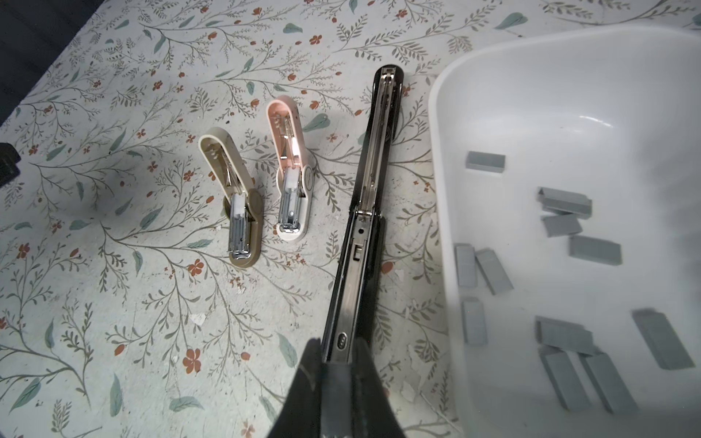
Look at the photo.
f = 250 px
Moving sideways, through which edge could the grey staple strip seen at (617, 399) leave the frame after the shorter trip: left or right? right
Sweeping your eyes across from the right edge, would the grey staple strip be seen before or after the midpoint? before
